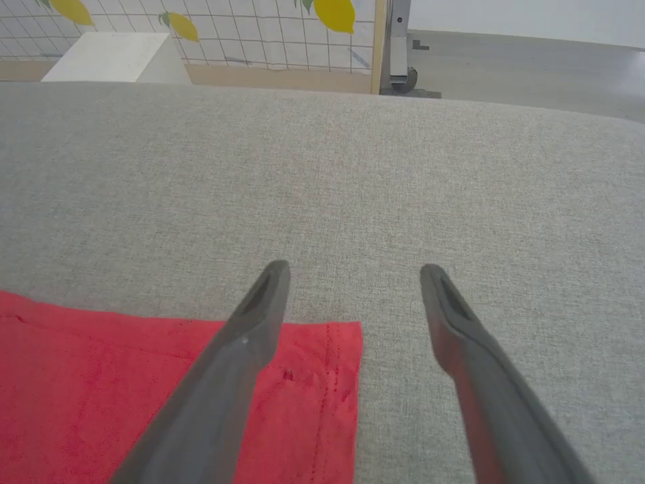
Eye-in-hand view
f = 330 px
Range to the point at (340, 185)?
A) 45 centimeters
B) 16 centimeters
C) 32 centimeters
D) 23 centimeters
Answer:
D)
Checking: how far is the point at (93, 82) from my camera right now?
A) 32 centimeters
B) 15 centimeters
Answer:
A)
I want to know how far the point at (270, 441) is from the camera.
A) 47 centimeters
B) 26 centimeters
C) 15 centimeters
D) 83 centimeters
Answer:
C)
